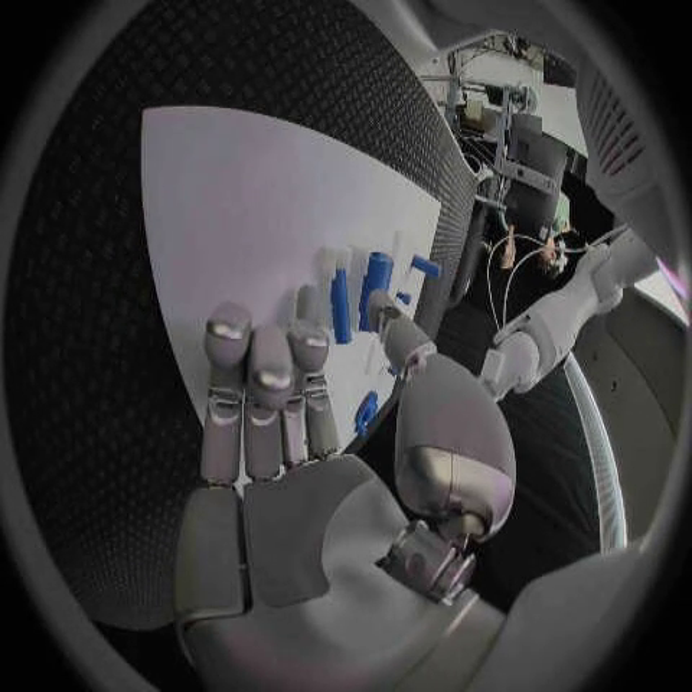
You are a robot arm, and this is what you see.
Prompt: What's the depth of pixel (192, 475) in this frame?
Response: Around 12.1 cm.

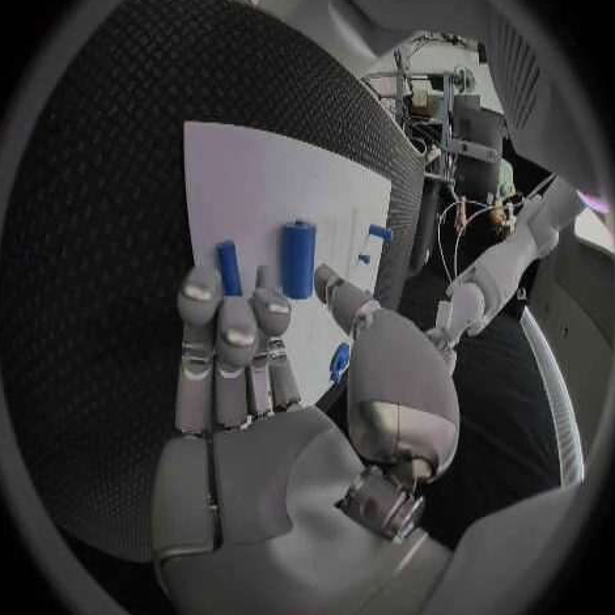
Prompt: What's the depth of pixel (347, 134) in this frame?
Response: Around 19.2 cm.

